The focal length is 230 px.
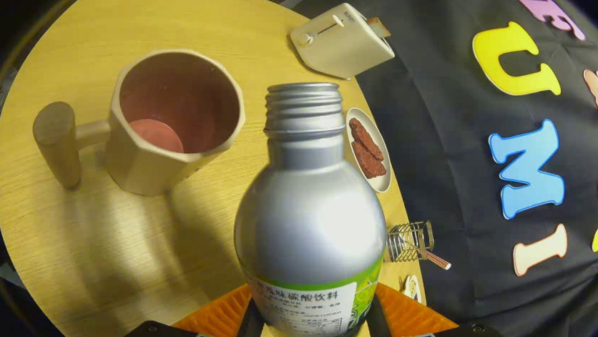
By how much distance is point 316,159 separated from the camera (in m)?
0.08

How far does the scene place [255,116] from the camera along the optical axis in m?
0.32

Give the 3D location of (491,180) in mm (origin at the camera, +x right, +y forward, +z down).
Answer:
(611, 566, 25)

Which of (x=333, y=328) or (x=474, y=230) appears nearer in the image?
(x=333, y=328)

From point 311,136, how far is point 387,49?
1.605ft

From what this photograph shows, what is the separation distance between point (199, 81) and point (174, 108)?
47 millimetres

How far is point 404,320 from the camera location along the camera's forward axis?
0.08 metres

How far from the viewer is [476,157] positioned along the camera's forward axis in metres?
0.59

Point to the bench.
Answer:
(69, 240)

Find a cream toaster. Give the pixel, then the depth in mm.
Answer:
(341, 39), 374 mm

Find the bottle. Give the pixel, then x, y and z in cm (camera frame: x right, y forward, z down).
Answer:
(310, 225), at (0.4, 7.0, 2.0)

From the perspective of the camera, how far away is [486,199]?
58.2 cm

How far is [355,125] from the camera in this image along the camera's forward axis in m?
0.47

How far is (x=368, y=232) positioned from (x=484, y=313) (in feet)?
3.42

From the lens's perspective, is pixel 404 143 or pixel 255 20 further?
pixel 404 143

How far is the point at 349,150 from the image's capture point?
0.41 m

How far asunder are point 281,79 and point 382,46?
223mm

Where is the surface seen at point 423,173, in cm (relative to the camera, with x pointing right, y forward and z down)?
(40.8, 69.8, 1.1)

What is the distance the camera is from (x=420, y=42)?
1.980 feet

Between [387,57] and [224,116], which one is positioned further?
[387,57]

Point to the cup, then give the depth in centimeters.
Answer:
(177, 121), 20.2 centimeters
